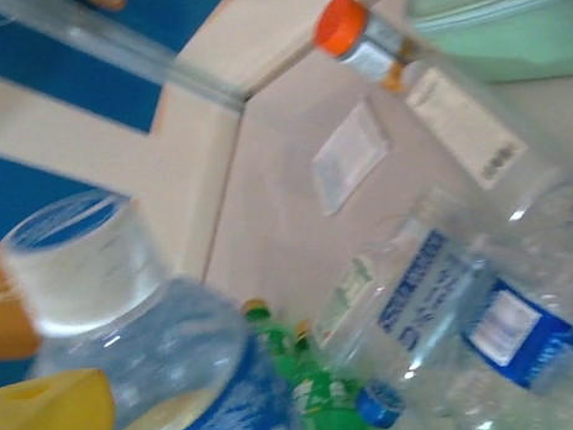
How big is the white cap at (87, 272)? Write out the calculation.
Real size ~ 3.0 cm
Edge pixels: (50, 206), (113, 319)
Size in the image = sqrt((113 - 50)**2 + (319 - 206)**2) = 129 px
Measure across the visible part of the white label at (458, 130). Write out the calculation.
Real size ~ 3.5 cm
Edge pixels: (445, 146), (481, 105)
Size in the image = sqrt((481 - 445)**2 + (146 - 105)**2) = 55 px
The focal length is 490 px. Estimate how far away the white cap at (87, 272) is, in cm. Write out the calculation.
Distance from the camera = focal length * real size / size in the image = 490 * 3.0 / 129 = 11.4 cm
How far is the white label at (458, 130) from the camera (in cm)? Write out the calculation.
Distance from the camera = focal length * real size / size in the image = 490 * 3.5 / 55 = 31.2 cm
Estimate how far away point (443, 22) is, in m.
0.319
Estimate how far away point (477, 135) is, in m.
0.307
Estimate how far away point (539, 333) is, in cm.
24.2
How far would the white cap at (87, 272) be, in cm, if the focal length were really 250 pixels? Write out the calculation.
Distance from the camera = focal length * real size / size in the image = 250 * 3.0 / 129 = 5.8 cm
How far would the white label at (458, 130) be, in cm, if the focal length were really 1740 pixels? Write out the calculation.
Distance from the camera = focal length * real size / size in the image = 1740 * 3.5 / 55 = 110.7 cm
